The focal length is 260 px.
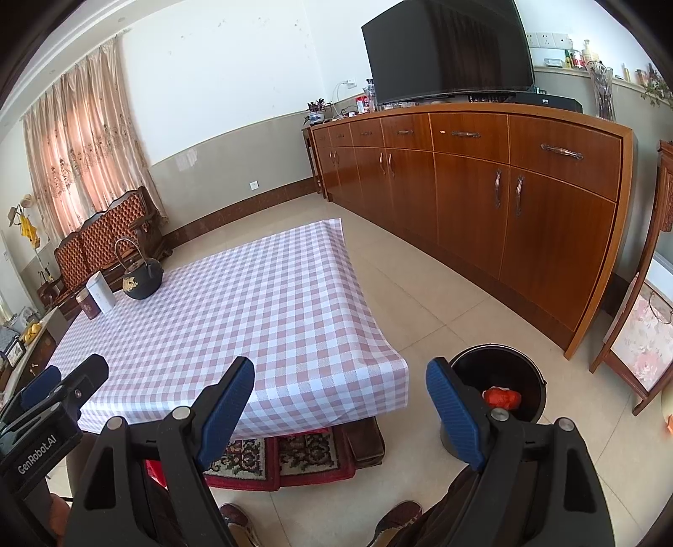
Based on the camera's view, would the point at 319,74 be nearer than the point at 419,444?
No

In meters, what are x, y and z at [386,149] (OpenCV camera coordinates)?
(0.249, -0.744, 1.214)

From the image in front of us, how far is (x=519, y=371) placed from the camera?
0.478 m

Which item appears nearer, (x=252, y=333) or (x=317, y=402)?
(x=317, y=402)

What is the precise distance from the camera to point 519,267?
0.761 metres

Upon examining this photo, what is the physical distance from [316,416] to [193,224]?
2820 millimetres

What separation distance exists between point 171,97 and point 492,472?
125.27 inches

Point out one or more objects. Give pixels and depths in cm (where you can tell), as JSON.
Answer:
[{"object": "black round trash bin", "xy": [521, 370], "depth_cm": 47.0}, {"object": "TV", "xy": [445, 50]}, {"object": "long wooden cabinet", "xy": [484, 189], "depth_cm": 77.1}]

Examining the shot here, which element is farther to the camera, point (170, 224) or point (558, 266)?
point (170, 224)

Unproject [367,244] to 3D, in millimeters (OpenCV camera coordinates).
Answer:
(172, -272, 1538)

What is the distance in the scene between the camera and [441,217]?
106.9 centimetres

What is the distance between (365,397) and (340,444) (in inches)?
12.79

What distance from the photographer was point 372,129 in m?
1.231

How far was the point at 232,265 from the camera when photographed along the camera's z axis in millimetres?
625

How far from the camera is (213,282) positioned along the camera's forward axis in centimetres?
57.3

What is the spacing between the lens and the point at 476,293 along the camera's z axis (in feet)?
3.297

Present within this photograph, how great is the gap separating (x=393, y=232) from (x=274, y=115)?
1.958 metres

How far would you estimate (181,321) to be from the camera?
1.541ft
